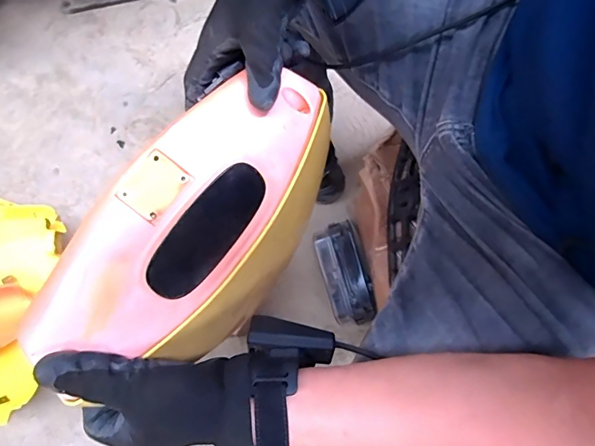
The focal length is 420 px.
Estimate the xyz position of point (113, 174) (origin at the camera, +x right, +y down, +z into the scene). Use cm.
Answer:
(-36.9, -9.8, 82.1)

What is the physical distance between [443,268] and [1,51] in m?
1.010

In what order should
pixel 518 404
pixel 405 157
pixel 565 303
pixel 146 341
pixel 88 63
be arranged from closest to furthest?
pixel 518 404
pixel 146 341
pixel 565 303
pixel 405 157
pixel 88 63

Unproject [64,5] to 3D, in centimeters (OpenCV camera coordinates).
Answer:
(-52.0, -48.6, 90.7)

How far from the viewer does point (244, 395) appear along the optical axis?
0.274 metres

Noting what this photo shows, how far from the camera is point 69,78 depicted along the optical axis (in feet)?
2.872

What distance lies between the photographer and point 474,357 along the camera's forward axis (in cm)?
28.2

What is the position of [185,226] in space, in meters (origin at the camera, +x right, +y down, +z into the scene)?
(-0.084, 0.002, 0.307)

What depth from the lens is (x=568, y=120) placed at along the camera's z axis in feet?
0.853

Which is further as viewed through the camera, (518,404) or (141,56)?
(141,56)

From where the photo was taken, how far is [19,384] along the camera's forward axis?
633 millimetres

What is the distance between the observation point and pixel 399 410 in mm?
260

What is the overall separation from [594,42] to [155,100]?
801 millimetres

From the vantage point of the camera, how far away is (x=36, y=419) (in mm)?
727

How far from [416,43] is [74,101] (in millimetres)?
746

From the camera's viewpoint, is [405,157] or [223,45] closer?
[223,45]

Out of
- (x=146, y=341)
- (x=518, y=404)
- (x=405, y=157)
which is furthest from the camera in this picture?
(x=405, y=157)

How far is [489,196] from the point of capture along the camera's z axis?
370mm

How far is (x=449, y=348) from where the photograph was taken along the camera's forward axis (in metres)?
0.340

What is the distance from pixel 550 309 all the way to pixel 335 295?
44.5 cm

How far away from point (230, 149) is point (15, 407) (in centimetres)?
58.0

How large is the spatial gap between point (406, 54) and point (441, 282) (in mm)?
240

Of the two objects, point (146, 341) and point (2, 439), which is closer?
point (146, 341)
